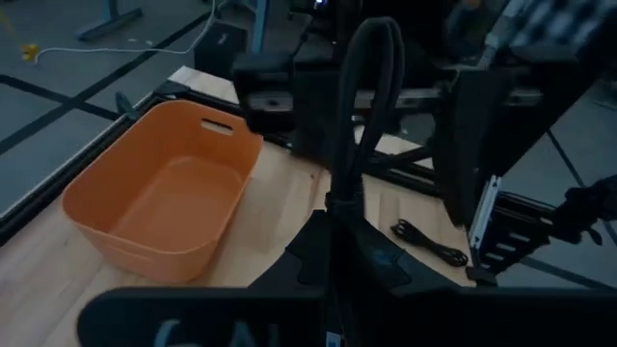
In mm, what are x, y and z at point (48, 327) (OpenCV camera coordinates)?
(-317, 182, 374)

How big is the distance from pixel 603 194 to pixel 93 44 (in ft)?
10.101

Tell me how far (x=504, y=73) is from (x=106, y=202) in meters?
0.496

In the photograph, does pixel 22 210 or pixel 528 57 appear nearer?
pixel 528 57

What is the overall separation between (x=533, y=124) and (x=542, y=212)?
1.002ft

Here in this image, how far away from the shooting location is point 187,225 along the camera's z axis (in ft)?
1.679

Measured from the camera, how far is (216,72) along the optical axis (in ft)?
7.377

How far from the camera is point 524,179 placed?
2.585 meters

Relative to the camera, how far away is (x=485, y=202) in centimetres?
65.1

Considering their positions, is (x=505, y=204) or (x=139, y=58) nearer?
(x=505, y=204)

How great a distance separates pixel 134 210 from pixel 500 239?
79.0 centimetres

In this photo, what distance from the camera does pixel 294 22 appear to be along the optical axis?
3726 mm

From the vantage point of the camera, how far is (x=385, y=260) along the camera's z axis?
0.071m

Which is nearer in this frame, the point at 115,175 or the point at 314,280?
the point at 314,280

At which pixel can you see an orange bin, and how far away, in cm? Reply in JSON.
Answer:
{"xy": [164, 202], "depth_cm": 53.0}

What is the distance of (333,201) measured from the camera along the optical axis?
107 mm

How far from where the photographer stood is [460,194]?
0.148 m

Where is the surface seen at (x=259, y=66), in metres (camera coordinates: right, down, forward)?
(-0.028, -0.061, 0.173)
